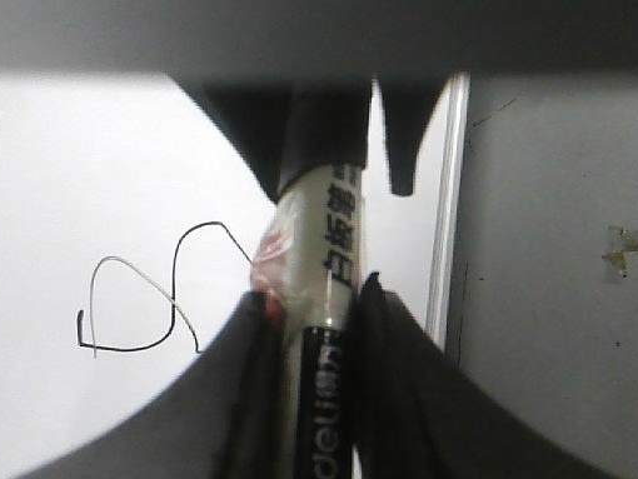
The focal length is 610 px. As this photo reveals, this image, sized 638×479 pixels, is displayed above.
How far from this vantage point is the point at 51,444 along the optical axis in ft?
1.041

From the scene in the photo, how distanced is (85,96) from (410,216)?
233 mm

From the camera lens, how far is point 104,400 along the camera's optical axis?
1.087ft

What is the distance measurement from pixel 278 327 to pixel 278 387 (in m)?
0.011

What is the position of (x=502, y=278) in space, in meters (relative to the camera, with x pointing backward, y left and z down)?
(-1.162, -0.344, 0.072)

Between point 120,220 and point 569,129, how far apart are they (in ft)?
3.497

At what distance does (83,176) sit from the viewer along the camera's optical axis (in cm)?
33.9

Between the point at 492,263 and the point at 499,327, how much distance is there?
123 millimetres

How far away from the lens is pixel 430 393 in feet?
0.270

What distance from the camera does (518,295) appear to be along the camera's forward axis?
1.139 metres

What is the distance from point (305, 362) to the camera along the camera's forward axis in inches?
4.23

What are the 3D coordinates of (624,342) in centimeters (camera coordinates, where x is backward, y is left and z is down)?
(-103.1, -50.3, 16.7)

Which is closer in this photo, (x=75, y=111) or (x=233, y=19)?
(x=233, y=19)

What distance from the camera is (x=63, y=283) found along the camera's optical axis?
327 mm

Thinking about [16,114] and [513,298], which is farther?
[513,298]

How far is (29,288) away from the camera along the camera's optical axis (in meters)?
0.319

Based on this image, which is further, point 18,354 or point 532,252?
point 532,252

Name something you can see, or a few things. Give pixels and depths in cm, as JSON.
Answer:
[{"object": "white-and-black marker", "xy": [324, 234], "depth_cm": 12.0}]
